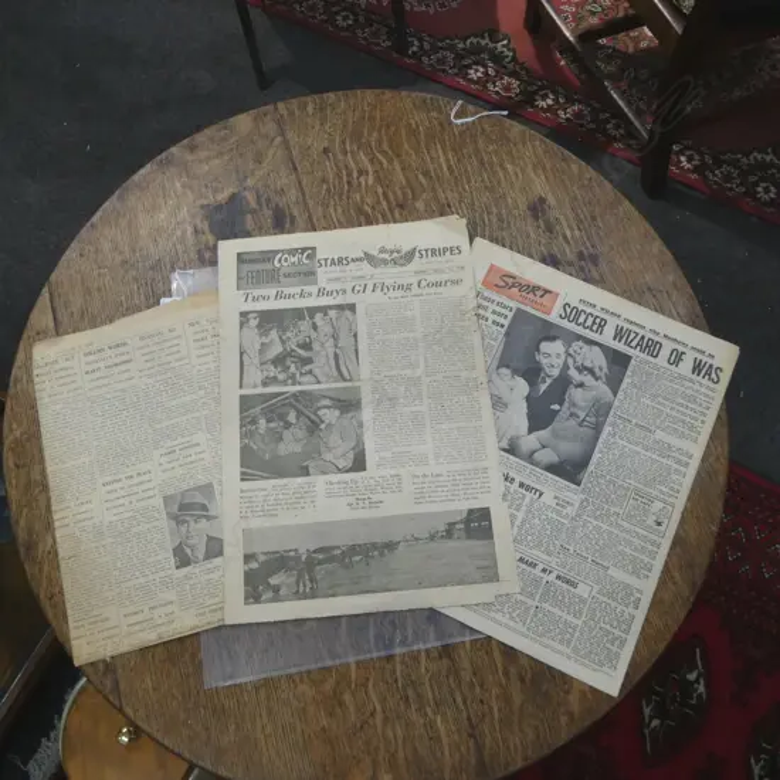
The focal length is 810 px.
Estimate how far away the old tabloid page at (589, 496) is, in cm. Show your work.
Opposite edges: (607, 290), (484, 634)
Physical size ≈ 37.6 cm
Size in pixels = √((607 - 484)² + (634 - 290)²) = 365 px
Depth = focal length × physical size / size in pixels = 810 × 37.6 / 365 = 83.4 cm
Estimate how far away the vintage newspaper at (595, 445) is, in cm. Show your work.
Opposite edges: (607, 290), (484, 634)
Physical size ≈ 37.6 cm
Size in pixels = √((607 - 484)² + (634 - 290)²) = 365 px
Depth = focal length × physical size / size in pixels = 810 × 37.6 / 365 = 83.4 cm
